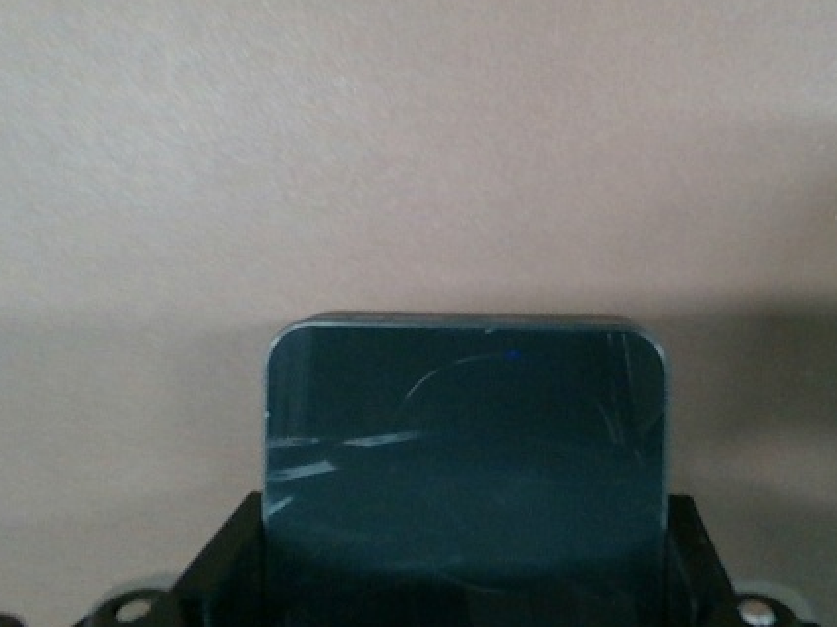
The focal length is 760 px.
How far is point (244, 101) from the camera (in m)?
0.169
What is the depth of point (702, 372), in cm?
17.4
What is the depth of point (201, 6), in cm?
16.8
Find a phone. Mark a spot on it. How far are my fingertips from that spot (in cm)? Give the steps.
Where the fingertips would meet: at (475, 525), depth: about 16.4 cm
Phone: at (466, 482), depth: about 13.5 cm
Forward = object depth - fingertip depth = 13.5 - 16.4 = -2.9 cm
Right of the fingertips: about 0.0 cm
Down from the fingertips: about -1.8 cm
Distance = sqrt(forward^2 + right^2 + down^2) = sqrt((-2.9)^2 + 0.0^2 + (-1.8)^2) = 3.4 cm
